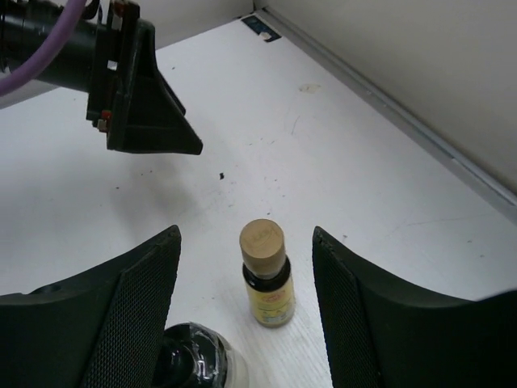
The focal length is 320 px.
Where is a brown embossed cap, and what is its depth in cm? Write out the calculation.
Location: (261, 240)
Edges: (259, 219), (265, 276)
Size in the image = √((265 - 259)² + (276 - 219)²) = 57 px
Actual size ≈ 3.8 cm
Depth = focal length · actual size / size in the image = 320 · 3.8 / 57 = 21.3 cm
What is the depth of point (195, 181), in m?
0.419
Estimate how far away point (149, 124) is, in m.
0.267
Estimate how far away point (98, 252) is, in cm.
37.2
